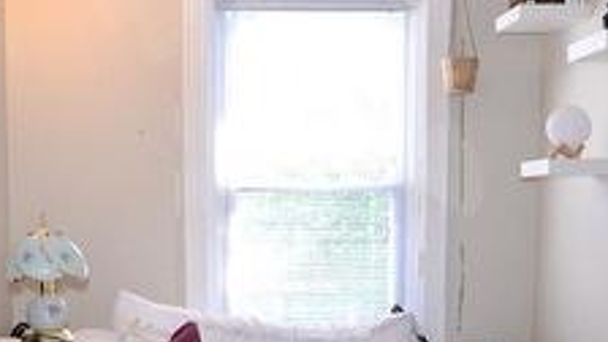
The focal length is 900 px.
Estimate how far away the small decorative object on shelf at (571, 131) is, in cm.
339.5
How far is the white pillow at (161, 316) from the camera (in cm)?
368.0
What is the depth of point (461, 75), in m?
3.96
